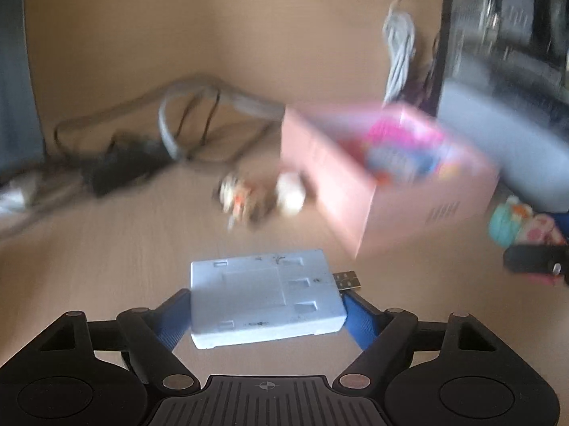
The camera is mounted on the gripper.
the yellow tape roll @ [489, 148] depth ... Not in the image.
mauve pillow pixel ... Not in frame.
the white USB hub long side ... 7.0 centimetres.
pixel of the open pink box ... [381, 185]
